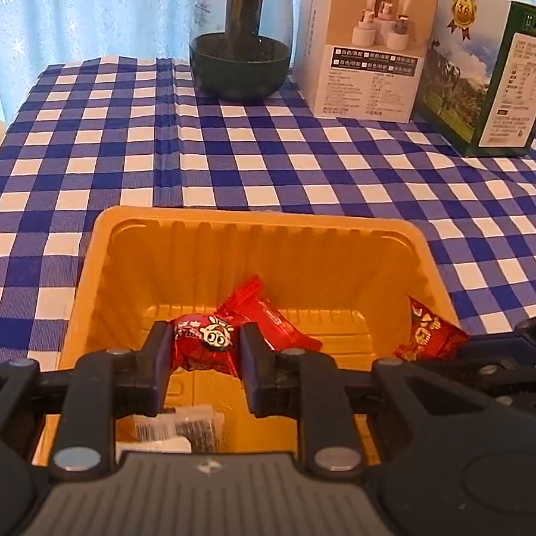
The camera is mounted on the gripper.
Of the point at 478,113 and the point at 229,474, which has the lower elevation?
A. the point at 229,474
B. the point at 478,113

B

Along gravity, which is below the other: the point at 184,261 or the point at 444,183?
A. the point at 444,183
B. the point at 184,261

A

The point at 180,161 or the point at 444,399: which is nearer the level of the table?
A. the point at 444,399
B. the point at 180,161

B

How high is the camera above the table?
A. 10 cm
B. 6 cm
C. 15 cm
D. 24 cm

D

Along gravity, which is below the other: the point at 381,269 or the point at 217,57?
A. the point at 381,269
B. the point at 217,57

A

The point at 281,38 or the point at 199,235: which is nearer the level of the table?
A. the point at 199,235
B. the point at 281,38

A

